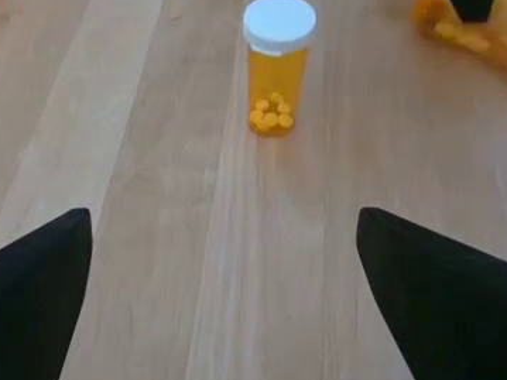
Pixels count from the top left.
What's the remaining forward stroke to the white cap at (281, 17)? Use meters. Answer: 0.077
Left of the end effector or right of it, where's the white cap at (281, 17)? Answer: right
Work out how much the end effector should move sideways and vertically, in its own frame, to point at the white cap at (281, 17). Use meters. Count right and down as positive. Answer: [0.025, -0.044]
